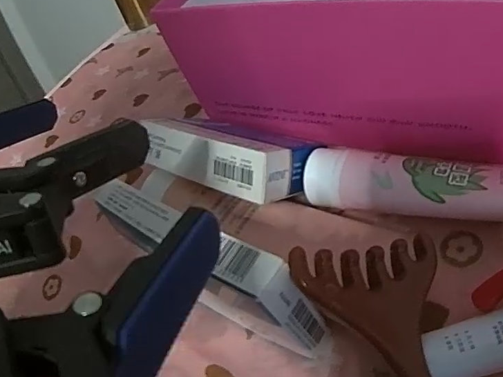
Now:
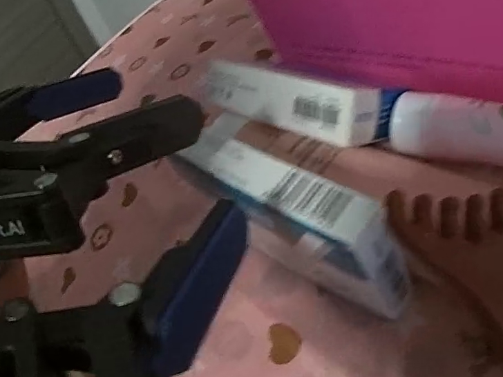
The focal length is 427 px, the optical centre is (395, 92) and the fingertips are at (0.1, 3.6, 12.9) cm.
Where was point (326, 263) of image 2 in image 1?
[245, 310]
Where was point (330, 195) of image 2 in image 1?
[241, 252]
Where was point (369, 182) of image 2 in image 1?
[280, 237]
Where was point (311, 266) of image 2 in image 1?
[235, 312]
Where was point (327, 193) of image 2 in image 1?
[238, 250]
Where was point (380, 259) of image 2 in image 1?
[289, 307]
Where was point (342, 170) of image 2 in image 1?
[259, 225]
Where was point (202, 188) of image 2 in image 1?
[135, 242]
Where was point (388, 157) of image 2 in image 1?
[302, 210]
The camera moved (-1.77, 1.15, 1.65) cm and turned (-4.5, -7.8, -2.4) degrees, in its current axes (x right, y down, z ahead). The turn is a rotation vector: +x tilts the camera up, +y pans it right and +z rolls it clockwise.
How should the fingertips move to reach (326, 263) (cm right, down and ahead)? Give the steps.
Match in image 1: (245, 310)
Lens distortion: too large to triangulate
Depth by eye ≈ 14.4 cm
Right of the camera ≈ -2.5 cm
Down from the camera ≈ 6.2 cm
Offset = (right, down, depth) - fingertips = (-2.5, 6.2, 14.4) - (0.1, 3.6, 12.9) = (-2.6, 2.6, 1.5) cm
Between the fingers? no
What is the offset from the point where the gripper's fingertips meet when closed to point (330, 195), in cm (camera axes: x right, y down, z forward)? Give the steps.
Match in image 1: (241, 252)
Lens distortion: too large to triangulate
Depth by eye ≈ 13.4 cm
Right of the camera = (x - centre x) · depth / focal length = (330 - 395) · 13.4 / 427 = -2.0 cm
Down from the camera = (y - centre y) · depth / focal length = (195 - 92) · 13.4 / 427 = 3.2 cm
Offset = (right, down, depth) - fingertips = (-2.0, 3.2, 13.4) - (0.1, 3.6, 12.9) = (-2.1, -0.4, 0.5) cm
Between the fingers? maybe
